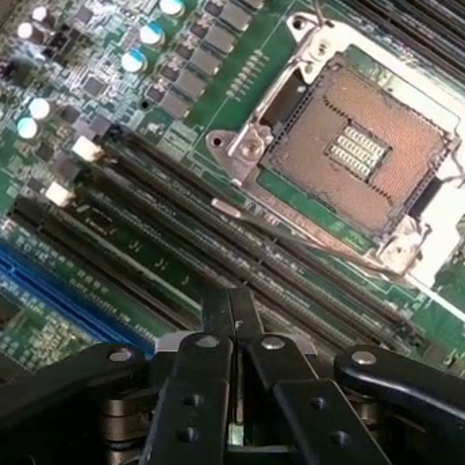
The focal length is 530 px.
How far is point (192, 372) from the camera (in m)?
0.10
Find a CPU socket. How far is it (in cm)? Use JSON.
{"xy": [358, 146], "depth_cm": 20.9}
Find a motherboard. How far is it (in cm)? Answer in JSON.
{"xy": [161, 29], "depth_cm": 20.9}
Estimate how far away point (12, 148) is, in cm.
22.0
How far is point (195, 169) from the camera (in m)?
0.21
